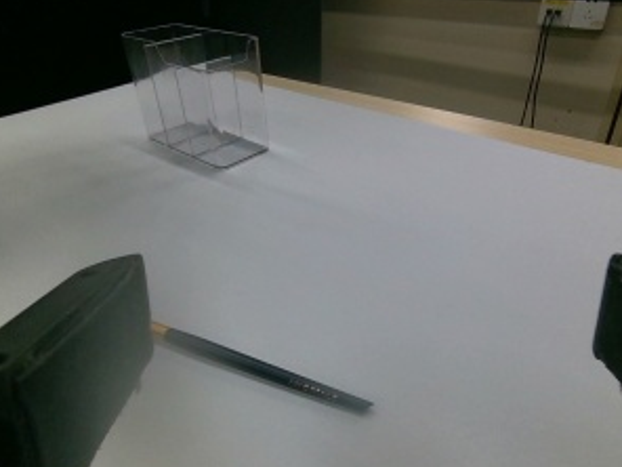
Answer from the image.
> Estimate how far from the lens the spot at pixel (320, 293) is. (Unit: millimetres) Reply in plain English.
Roughly 259 millimeters.
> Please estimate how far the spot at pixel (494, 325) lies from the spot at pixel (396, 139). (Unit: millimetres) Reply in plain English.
250 millimeters or so.
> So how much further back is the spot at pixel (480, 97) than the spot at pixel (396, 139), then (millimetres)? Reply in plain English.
Roughly 1068 millimeters.
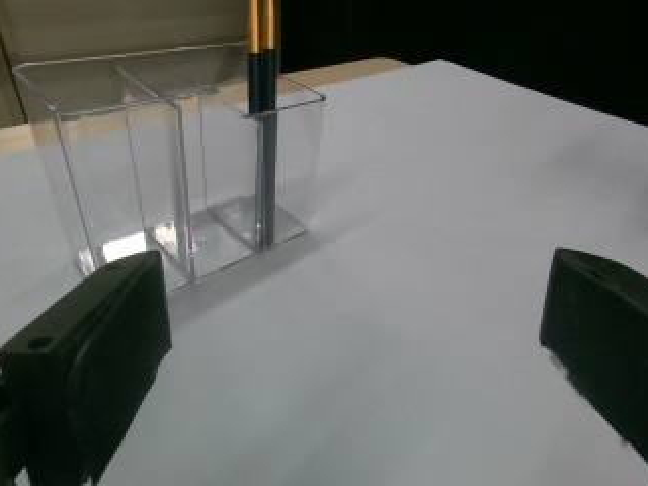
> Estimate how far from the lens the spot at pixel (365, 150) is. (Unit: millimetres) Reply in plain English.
Roughly 383 millimeters.
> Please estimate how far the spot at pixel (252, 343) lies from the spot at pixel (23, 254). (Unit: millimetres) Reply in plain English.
141 millimeters or so.
